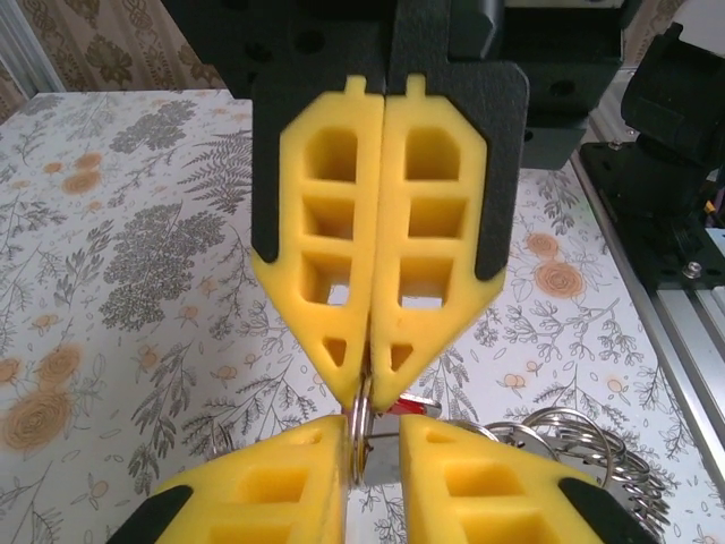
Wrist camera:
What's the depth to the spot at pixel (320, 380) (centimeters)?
About 31.0 centimeters from the camera.
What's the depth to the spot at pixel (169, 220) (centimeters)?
About 43.2 centimeters from the camera.
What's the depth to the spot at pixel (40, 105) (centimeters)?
About 60.7 centimeters from the camera.
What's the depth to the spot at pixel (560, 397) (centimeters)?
About 29.5 centimeters from the camera.
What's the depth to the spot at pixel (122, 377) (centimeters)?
About 31.7 centimeters from the camera.
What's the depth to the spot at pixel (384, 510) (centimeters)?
About 25.3 centimeters from the camera.
